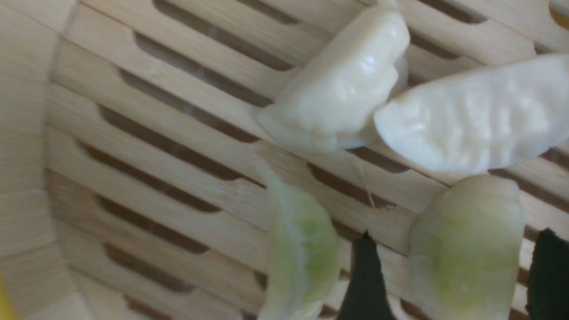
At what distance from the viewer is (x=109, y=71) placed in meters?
0.147

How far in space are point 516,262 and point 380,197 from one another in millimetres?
45

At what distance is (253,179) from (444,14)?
8.3 cm

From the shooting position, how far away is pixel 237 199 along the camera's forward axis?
147 mm

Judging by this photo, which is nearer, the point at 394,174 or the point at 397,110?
the point at 397,110

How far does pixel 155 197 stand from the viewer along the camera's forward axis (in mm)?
150

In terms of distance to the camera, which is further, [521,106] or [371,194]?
[371,194]

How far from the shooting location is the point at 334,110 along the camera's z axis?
12.5 cm

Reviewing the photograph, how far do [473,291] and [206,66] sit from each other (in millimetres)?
113

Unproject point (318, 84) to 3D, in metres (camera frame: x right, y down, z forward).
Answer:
(0.010, -0.022, 0.124)

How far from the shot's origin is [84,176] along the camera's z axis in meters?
0.151

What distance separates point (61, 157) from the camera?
5.93 inches

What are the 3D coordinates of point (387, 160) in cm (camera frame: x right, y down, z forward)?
(3.5, 0.0, 14.1)

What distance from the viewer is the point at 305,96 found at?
12.7 centimetres

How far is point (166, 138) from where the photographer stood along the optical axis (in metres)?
0.149

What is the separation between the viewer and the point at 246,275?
0.490 ft

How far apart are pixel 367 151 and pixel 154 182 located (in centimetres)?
7.6

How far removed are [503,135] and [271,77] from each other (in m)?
0.075

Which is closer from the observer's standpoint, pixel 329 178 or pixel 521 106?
pixel 521 106

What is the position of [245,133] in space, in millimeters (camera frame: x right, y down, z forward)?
(-14, -9, 147)
